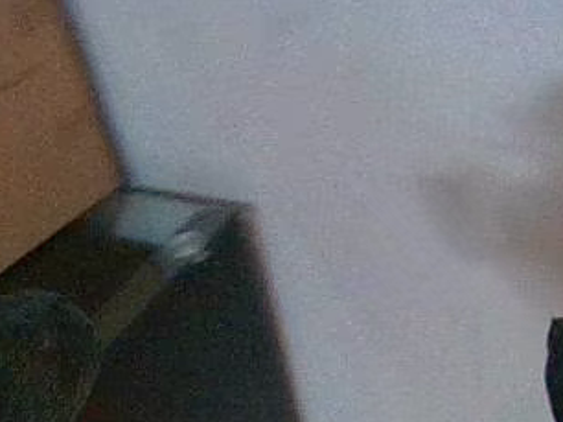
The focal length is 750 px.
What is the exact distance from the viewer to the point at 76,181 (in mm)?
568

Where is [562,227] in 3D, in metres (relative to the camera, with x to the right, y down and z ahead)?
(0.170, 0.011, 0.462)

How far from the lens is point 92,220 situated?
57.4 cm

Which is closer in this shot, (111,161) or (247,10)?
(247,10)

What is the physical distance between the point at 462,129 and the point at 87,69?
0.934 ft

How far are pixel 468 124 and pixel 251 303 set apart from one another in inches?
8.99

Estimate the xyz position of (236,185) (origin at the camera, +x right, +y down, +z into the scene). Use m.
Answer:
(-0.035, -0.019, 0.583)

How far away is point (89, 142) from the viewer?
1.874ft

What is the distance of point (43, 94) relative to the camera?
1.741 ft

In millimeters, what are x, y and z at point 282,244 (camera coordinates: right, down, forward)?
(0, 27, 598)

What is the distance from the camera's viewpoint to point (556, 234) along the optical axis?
1.531ft

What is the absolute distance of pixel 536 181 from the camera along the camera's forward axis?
0.454 m

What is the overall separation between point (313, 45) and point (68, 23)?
187 mm

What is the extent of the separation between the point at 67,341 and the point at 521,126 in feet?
1.279

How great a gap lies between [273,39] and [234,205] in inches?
5.25

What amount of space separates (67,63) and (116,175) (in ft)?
0.324

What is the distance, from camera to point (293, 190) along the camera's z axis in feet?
1.835

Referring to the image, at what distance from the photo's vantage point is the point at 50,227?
55.5cm

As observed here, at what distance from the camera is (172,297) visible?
0.504 metres

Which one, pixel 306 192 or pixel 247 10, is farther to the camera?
pixel 306 192
